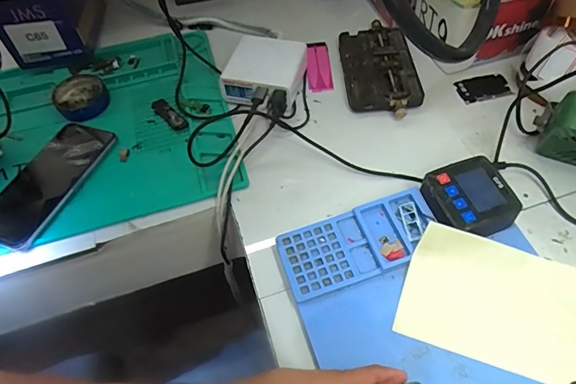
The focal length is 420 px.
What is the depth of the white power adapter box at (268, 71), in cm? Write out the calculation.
Edges: (222, 71), (305, 71)
Actual span ≈ 10.4 cm
Apparent span = 305 − 222 = 83 px
Distance = focal length × actual span / apparent span = 420 × 10.4 / 83 = 52.6 cm
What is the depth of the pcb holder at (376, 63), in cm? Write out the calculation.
Edges: (377, 20), (377, 111)
Actual span ≈ 11.8 cm
Apparent span = 111 − 20 = 91 px
Distance = focal length × actual span / apparent span = 420 × 11.8 / 91 = 54.5 cm
